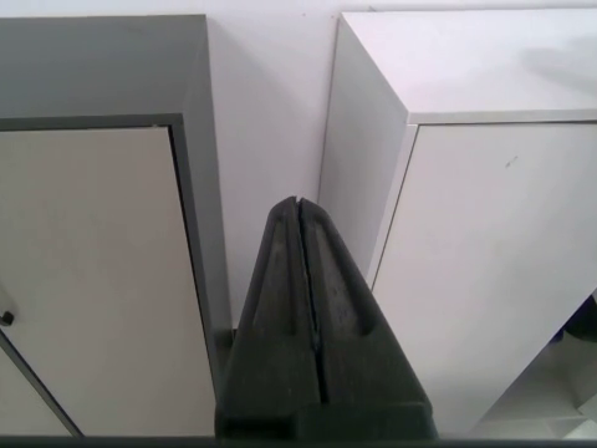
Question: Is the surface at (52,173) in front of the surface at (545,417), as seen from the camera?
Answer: yes

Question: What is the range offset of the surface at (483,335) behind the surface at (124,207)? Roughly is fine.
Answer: ~18 cm

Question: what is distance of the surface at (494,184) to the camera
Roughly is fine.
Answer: ~38 cm

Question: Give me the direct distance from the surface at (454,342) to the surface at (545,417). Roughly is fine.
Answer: ~42 cm

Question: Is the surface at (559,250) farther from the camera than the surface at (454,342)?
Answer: no

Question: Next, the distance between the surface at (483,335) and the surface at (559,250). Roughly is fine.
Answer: ~15 cm

